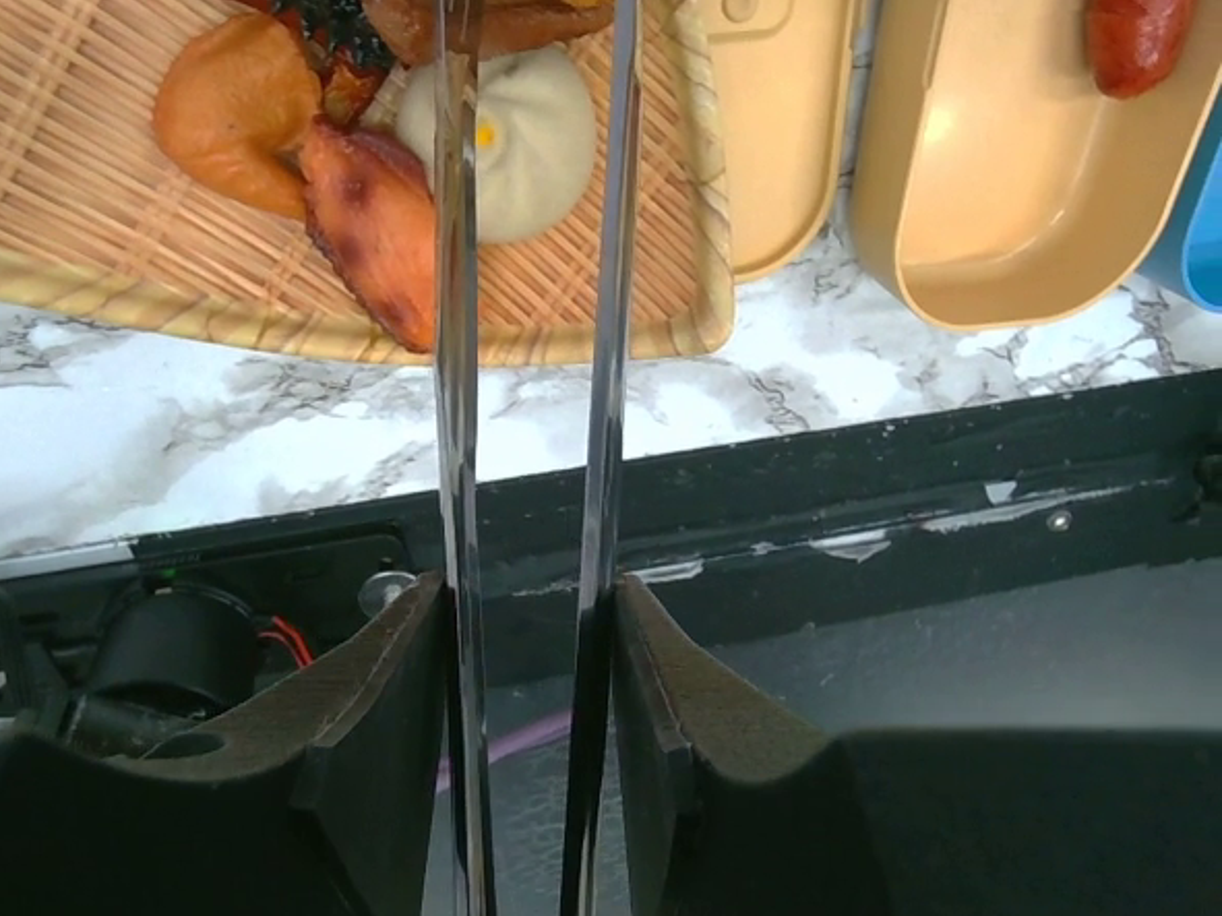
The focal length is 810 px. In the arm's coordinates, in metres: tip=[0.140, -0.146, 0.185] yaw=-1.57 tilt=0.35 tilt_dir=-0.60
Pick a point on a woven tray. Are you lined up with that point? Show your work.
Woven tray: at (60, 211)
Spot straight below the gripper: (530, 588)
Error right in the image ~ -0.112 m
Error up in the image ~ 0.035 m
Image right, in the arm's axes = (cos(yaw), sin(yaw)) = (cos(-1.57), sin(-1.57)) = (0.001, -1.000)
Image up, in the arm's axes = (-sin(yaw), cos(yaw)) = (1.000, 0.001)
Move = error right * image right + error up * image up = -0.112 * (0.001, -1.000) + 0.035 * (1.000, 0.001) = (0.035, 0.112) m
Goal = tip + move = (0.140, -0.146) + (0.035, 0.112) = (0.175, -0.034) m
Length of the move = sqrt(0.035**2 + 0.112**2) = 0.117 m
Lined up (within 0.02 m)? 0.117 >= 0.02, so no
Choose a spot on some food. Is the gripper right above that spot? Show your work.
Food: at (1136, 21)
Spot straight below the gripper: (530, 588)
Error right in the image ~ 0.219 m
Error up in the image ~ 0.078 m
Image right, in the arm's axes = (cos(yaw), sin(yaw)) = (cos(-1.57), sin(-1.57)) = (0.001, -1.000)
Image up, in the arm's axes = (-sin(yaw), cos(yaw)) = (1.000, 0.001)
Move = error right * image right + error up * image up = 0.219 * (0.001, -1.000) + 0.078 * (1.000, 0.001) = (0.078, -0.219) m
Goal = tip + move = (0.140, -0.146) + (0.078, -0.219) = (0.218, -0.365) m
Length of the move = sqrt(0.078**2 + (-0.219)**2) = 0.232 m
Lined up (within 0.02 m)? 0.232 >= 0.02, so no
